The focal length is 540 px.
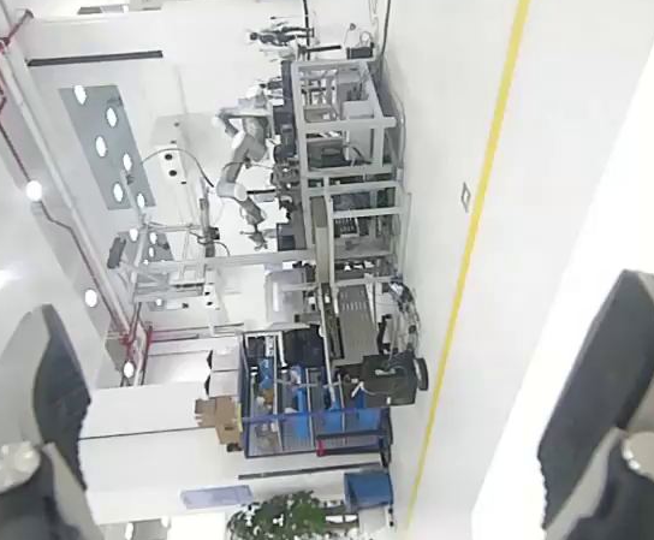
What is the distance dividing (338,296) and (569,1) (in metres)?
3.424

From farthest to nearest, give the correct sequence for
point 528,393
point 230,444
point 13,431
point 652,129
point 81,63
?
point 81,63 → point 230,444 → point 528,393 → point 652,129 → point 13,431

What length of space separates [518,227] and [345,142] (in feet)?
7.834

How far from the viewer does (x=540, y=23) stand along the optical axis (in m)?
1.898

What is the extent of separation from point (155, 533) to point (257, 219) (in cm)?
526.6

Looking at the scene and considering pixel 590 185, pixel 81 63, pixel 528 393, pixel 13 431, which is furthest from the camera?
pixel 81 63

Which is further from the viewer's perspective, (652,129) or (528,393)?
(528,393)

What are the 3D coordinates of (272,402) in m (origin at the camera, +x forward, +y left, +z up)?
(5.411, 0.558, -1.336)

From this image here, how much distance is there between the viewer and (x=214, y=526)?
7.155m

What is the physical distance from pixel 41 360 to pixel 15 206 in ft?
23.541

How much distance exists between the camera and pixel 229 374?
18.417ft

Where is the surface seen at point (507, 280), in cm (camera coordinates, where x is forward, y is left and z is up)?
(237.4, -79.4, -4.9)

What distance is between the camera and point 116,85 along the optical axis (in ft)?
21.327

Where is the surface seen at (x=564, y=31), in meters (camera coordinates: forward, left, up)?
(1.734, -0.763, 0.766)

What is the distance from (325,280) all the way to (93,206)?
3840 millimetres

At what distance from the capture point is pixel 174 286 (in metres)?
4.756

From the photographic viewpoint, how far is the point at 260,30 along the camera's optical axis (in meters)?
6.576

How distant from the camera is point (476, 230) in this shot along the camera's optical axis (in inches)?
107.32

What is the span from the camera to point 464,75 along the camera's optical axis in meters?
2.687

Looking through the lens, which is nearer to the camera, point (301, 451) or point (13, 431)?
point (13, 431)

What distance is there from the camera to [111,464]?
5.446 meters

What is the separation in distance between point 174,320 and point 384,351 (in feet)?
11.529

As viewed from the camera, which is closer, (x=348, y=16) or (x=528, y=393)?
(x=528, y=393)
